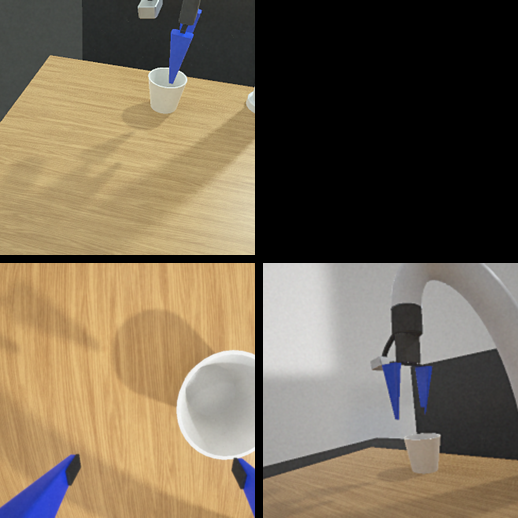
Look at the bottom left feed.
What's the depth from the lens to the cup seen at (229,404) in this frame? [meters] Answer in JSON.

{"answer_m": 0.241}

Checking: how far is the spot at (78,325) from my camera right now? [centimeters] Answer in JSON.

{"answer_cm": 25.0}

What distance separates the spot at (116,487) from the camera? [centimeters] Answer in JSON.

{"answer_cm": 28.0}

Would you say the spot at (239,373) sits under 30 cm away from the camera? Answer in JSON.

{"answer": true}

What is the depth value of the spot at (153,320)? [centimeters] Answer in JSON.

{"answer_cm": 24.0}

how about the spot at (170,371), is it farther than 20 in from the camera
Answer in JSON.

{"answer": false}

